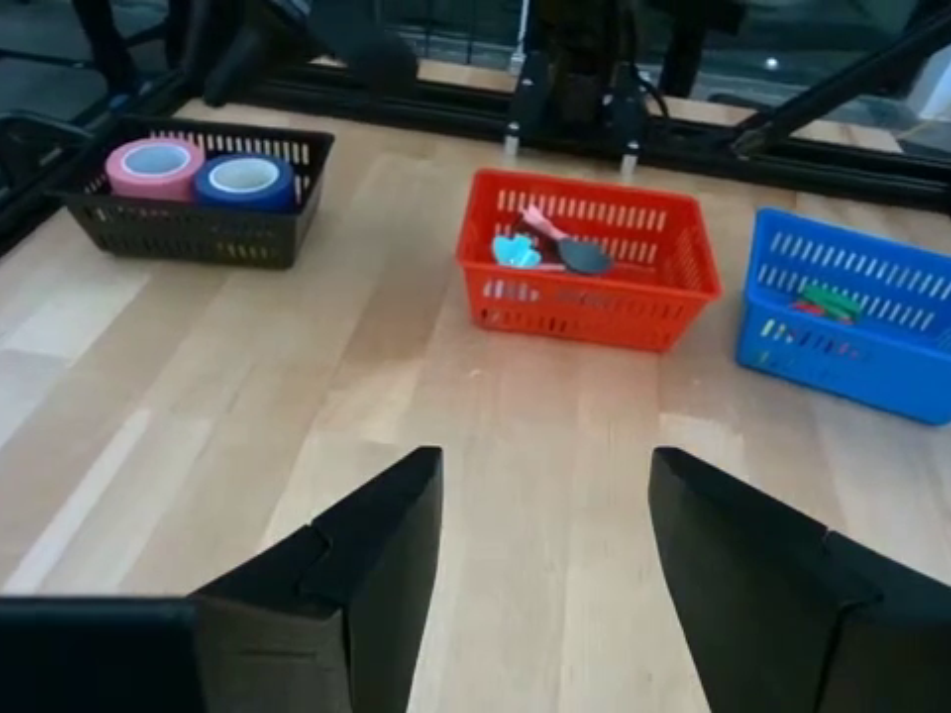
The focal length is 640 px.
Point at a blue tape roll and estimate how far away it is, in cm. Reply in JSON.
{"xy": [244, 179], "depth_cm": 42.0}
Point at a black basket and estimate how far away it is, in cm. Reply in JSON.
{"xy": [137, 226], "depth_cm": 40.4}
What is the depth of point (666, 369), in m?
0.400
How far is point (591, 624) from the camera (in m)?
0.280
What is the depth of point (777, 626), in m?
0.067
